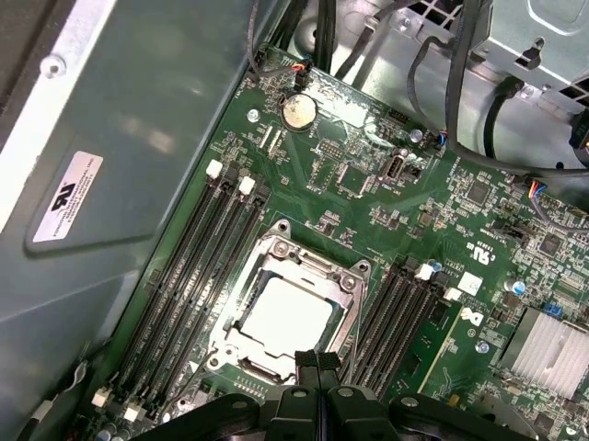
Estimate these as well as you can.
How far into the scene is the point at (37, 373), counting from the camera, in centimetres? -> approximately 15.9 cm
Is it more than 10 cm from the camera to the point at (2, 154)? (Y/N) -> N
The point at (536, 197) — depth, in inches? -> approximately 8.4 in
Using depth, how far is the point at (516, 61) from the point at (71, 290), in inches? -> approximately 8.0 in
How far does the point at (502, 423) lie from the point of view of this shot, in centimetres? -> approximately 18.7 cm
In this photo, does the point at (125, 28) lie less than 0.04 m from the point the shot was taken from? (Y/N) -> N
